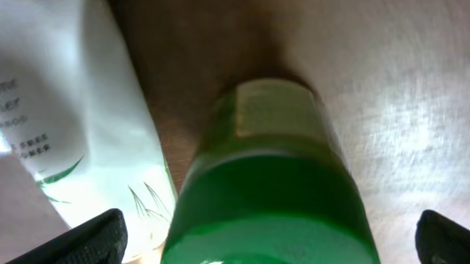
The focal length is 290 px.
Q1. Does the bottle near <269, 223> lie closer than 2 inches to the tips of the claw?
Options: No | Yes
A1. Yes

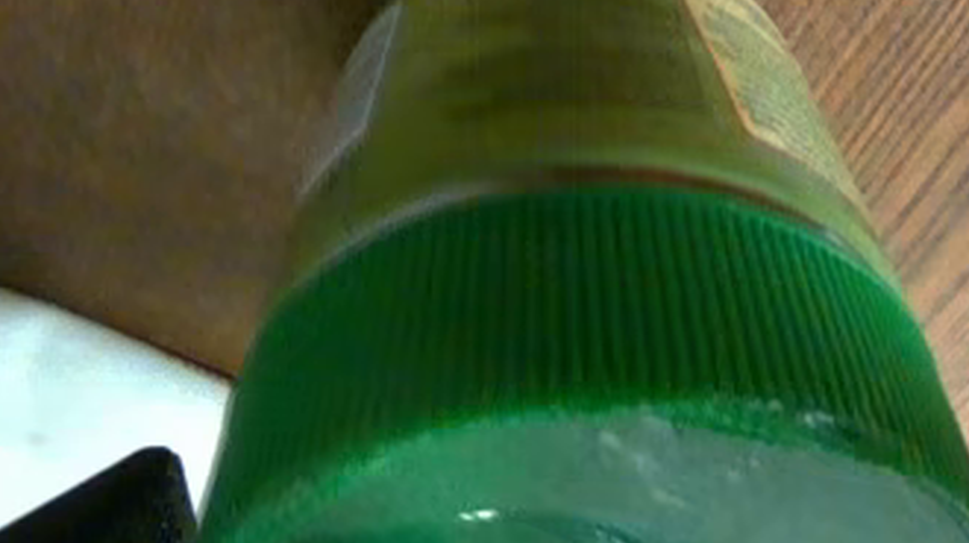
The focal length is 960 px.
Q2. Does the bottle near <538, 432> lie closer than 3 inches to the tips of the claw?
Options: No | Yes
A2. Yes

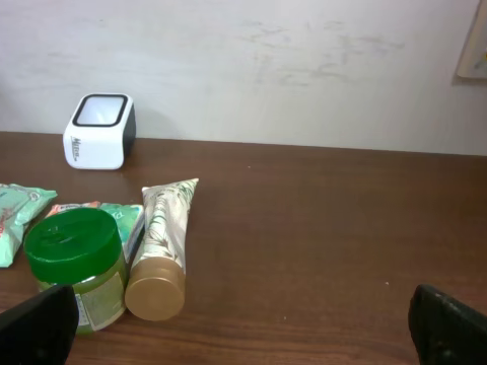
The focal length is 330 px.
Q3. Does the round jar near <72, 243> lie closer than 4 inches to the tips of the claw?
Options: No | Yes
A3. No

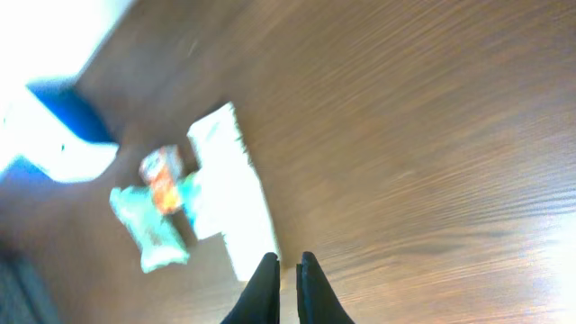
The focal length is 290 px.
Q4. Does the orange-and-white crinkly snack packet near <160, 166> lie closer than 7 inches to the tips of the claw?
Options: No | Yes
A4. No

